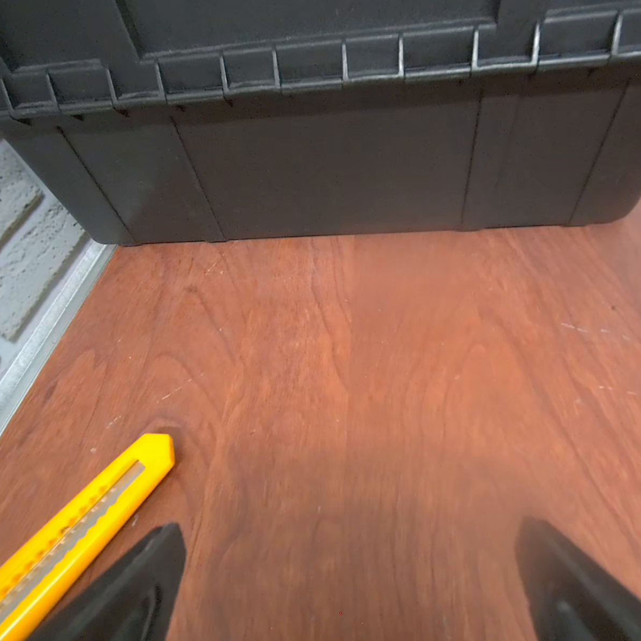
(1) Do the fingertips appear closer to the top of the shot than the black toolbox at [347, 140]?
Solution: no
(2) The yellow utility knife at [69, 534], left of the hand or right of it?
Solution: left
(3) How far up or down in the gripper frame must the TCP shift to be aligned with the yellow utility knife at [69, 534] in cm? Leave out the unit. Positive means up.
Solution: -5.8
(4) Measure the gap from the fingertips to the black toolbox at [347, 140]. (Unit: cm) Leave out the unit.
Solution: 18.9
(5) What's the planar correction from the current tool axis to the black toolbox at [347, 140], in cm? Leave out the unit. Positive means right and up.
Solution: -0.3, 8.6
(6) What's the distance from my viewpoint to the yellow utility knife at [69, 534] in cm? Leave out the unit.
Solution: 15.8
